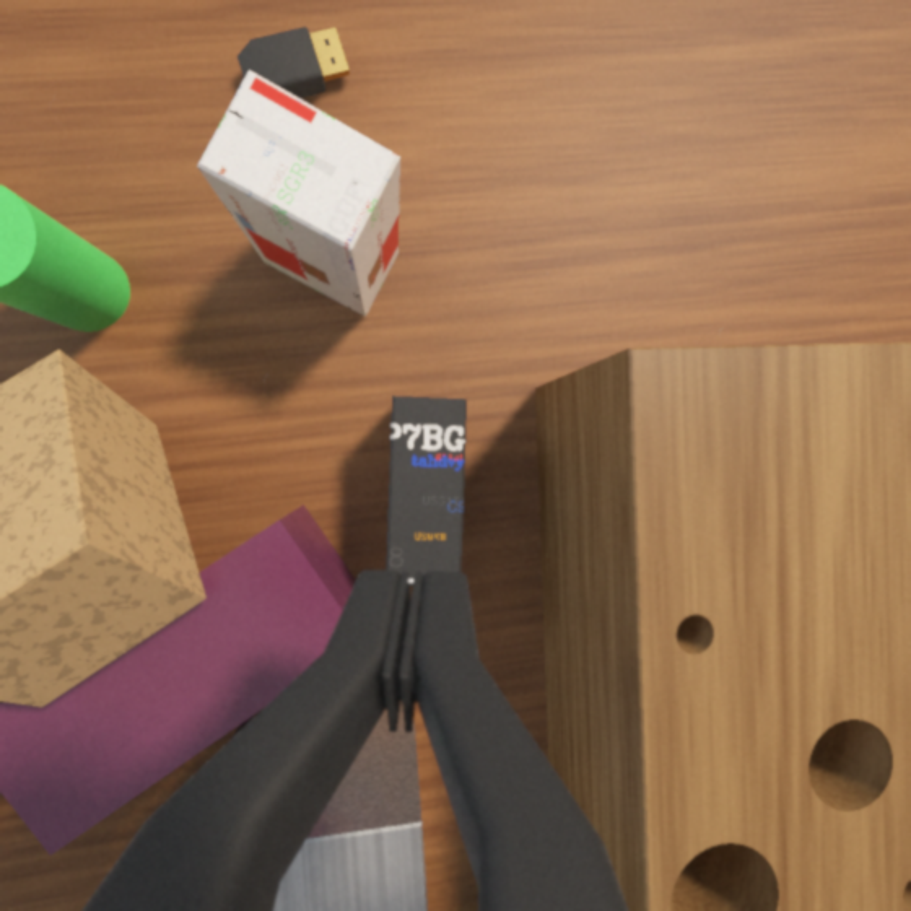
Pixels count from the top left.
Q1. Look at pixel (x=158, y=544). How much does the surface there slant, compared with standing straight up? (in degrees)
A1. approximately 0°

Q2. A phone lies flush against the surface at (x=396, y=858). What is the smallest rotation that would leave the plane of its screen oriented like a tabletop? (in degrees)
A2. approximately 0°

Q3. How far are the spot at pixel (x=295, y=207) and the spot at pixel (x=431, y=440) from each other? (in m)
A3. approximately 0.067m

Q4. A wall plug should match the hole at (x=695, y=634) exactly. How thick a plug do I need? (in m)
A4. approximately 0.009m

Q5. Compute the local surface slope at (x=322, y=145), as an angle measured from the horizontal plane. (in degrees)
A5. approximately 0°

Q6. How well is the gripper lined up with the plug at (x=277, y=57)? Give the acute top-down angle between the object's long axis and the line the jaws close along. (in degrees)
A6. approximately 19°

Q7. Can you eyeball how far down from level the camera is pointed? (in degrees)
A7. approximately 83°

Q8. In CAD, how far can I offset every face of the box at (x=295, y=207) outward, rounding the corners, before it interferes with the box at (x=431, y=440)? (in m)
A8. approximately 0.032m

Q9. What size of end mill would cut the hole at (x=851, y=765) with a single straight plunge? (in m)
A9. approximately 0.021m

